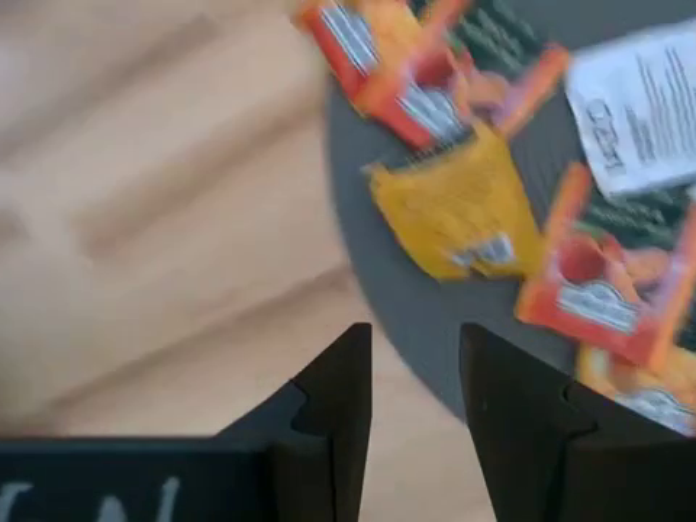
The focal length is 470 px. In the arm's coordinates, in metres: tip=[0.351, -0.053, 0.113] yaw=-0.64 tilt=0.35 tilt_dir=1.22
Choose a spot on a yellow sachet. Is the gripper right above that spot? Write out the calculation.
Yellow sachet: at (450, 195)
Spot straight below the gripper: (422, 302)
Gap right in the image: about 0.013 m
Gap up in the image: about 0.050 m
Image right, in the arm's axes = (cos(yaw), sin(yaw)) = (cos(-0.64), sin(-0.64)) = (0.802, -0.597)
Image up, in the arm's axes = (-sin(yaw), cos(yaw)) = (0.597, 0.802)
Move = gap right * image right + gap up * image up = 0.013 * (0.802, -0.597) + 0.050 * (0.597, 0.802) = (0.040, 0.032) m
Target = tip + move = (0.351, -0.053) + (0.040, 0.032) = (0.391, -0.021) m
Length of the move = sqrt(0.040^2 + 0.032^2) = 0.051 m
Lined up (within 0.02 m)? 0.051 >= 0.02, so no
